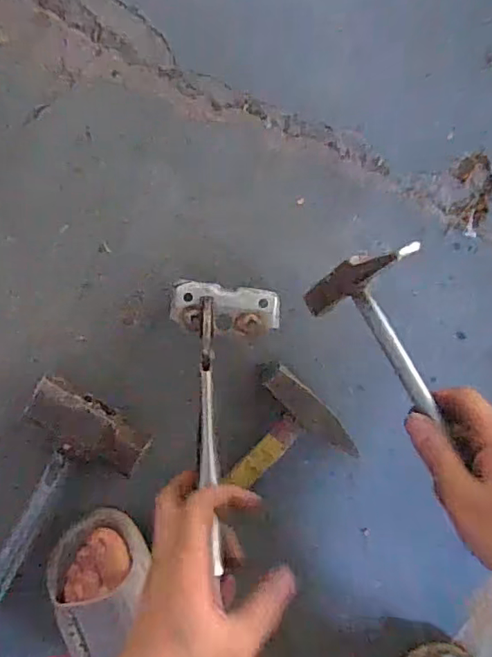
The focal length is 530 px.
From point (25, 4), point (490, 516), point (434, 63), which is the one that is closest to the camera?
point (490, 516)

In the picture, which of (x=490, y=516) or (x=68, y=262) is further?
(x=68, y=262)

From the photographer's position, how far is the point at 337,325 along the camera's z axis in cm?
51.0

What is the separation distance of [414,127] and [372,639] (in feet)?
1.69

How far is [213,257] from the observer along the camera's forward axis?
0.49m

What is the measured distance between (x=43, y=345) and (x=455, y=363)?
15.29 inches

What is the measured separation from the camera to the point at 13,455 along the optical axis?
0.48 metres

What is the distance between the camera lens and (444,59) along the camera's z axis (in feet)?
1.55

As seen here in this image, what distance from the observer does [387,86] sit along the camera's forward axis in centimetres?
46.9

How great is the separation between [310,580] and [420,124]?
0.47 metres

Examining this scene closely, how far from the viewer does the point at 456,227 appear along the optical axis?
1.641 feet

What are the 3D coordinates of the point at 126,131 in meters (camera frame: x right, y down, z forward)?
(-0.104, -0.172, 0.449)

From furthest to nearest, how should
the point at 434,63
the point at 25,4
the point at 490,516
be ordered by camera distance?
the point at 434,63
the point at 25,4
the point at 490,516

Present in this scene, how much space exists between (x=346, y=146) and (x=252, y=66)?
0.11 metres

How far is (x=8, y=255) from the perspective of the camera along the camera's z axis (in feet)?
1.50

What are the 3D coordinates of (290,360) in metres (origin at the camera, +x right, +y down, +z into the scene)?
(0.042, 0.030, 0.515)

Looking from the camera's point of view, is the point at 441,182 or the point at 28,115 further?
the point at 441,182

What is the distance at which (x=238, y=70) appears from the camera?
45.0 centimetres

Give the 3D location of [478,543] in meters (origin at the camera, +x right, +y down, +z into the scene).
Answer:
(0.138, 0.128, 0.328)

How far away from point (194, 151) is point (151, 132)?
40mm

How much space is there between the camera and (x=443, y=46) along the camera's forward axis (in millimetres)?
468

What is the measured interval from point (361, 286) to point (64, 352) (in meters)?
0.27

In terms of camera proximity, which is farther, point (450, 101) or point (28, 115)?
point (450, 101)
